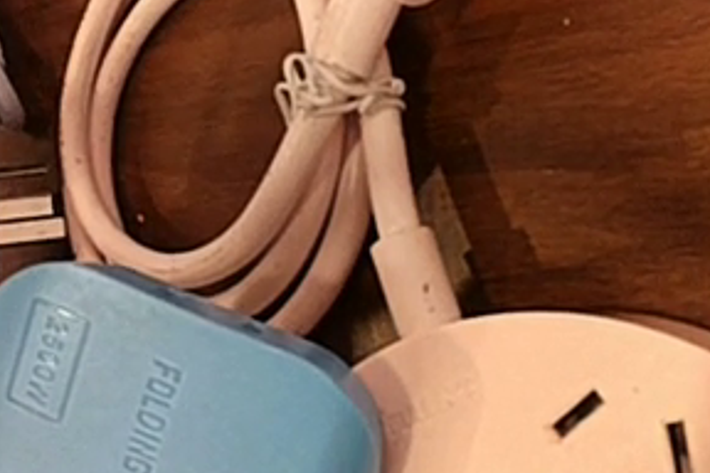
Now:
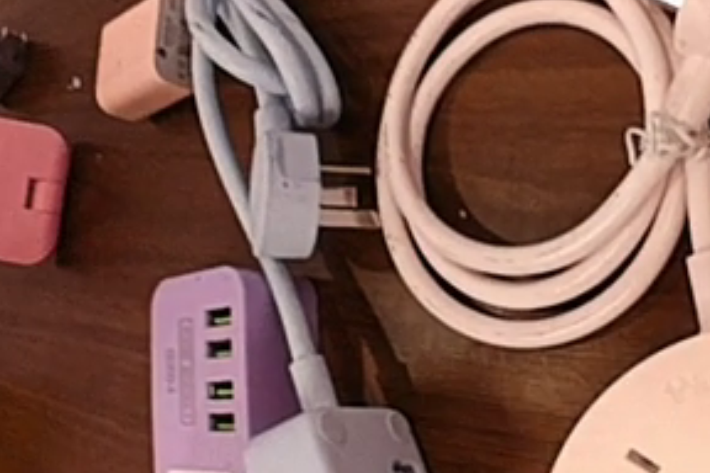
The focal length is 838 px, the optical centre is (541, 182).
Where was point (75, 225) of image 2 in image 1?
out of view
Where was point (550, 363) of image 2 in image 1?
hidden
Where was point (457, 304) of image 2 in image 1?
hidden
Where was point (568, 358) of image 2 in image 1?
hidden
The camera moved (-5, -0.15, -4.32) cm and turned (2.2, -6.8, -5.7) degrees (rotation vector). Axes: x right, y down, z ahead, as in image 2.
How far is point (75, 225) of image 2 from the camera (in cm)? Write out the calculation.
Same point in image 1: out of view, so can't triangulate
Estimated depth ≈ 34.3 cm
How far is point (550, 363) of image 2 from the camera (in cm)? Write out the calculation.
Same point in image 1: hidden, so can't triangulate
Estimated depth ≈ 21.0 cm
